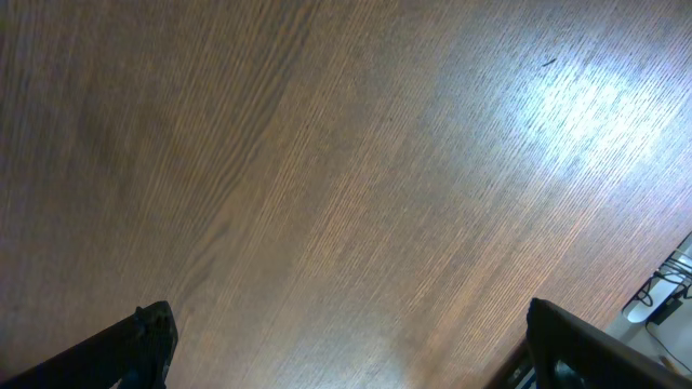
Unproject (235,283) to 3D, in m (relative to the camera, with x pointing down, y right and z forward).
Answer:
(0.083, -0.099, 0.321)

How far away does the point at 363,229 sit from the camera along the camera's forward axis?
304 millimetres

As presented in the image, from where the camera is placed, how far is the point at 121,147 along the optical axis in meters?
0.276

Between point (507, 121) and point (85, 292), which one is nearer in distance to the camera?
point (507, 121)

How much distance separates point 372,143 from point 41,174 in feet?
0.886

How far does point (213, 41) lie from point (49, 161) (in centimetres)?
16.8

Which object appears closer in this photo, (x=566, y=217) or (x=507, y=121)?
(x=507, y=121)

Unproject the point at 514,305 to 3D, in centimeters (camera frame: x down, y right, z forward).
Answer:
(10.8, 16.4, 33.4)

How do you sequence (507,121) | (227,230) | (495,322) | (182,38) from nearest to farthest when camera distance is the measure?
(182,38) < (507,121) < (227,230) < (495,322)

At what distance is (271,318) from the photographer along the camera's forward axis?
334mm

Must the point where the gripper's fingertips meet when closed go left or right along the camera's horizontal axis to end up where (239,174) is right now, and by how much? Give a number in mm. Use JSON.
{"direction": "left", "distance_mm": 84}

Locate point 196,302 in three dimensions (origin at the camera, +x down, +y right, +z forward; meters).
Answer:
(0.102, -0.137, 0.327)

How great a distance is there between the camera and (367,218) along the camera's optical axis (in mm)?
300

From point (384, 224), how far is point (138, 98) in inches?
8.56

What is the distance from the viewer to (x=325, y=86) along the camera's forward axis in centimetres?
26.3

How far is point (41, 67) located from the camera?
255 millimetres

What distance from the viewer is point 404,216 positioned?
300 millimetres

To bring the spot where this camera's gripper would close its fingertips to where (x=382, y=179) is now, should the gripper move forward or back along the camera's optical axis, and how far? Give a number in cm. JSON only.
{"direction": "forward", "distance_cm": 19.4}

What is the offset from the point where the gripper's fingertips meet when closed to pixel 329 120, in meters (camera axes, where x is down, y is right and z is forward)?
(-0.091, -0.010, 0.177)

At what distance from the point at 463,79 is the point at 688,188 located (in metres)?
0.221

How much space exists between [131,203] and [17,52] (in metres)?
0.131

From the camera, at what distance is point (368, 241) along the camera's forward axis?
1.010ft

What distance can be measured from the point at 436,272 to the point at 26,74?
14.27 inches

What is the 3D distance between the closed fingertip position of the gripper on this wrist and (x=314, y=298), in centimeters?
24.3

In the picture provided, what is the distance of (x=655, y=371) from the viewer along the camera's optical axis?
0.201 feet

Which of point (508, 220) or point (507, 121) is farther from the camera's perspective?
point (508, 220)

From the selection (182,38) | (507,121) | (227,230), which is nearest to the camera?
(182,38)
